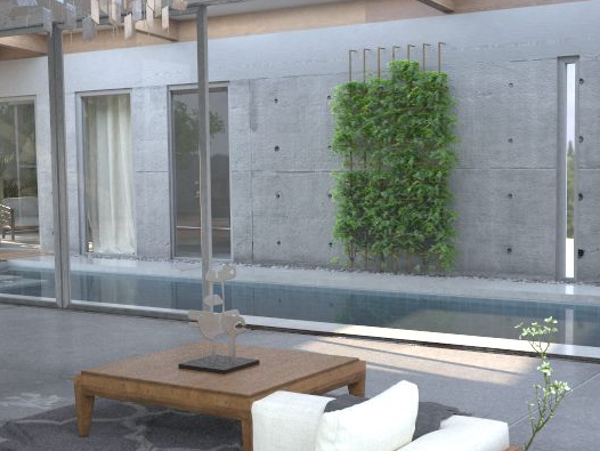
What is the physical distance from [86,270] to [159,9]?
5517mm

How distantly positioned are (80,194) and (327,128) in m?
4.19

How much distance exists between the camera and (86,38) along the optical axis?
437 centimetres

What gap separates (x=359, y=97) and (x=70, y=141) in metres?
4.10

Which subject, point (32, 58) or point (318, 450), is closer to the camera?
point (318, 450)

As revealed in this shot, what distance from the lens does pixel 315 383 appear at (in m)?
4.96

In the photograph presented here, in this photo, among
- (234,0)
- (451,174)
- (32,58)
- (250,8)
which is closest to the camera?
(234,0)

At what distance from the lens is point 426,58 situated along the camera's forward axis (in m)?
12.1

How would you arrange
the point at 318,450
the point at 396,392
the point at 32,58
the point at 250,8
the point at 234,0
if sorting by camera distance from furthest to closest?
the point at 250,8
the point at 32,58
the point at 234,0
the point at 396,392
the point at 318,450

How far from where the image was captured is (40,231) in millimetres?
9948

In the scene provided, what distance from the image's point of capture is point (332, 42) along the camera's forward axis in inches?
503

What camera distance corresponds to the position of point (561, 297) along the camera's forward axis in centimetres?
1032

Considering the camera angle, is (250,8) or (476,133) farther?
(250,8)

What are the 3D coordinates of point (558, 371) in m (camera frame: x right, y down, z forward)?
(1.69, 0.96, 6.63)

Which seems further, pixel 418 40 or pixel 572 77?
pixel 418 40

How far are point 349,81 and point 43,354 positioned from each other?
6182 millimetres

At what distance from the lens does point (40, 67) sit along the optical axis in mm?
9801

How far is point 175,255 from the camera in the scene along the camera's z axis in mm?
9005

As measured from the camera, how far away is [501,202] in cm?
1166

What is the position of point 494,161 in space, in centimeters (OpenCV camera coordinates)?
(223, -73, 1168)

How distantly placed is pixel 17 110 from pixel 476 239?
17.6 feet

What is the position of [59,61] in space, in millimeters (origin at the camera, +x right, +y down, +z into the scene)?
(-2291, -1566, 9639)

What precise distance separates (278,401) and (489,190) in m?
8.37
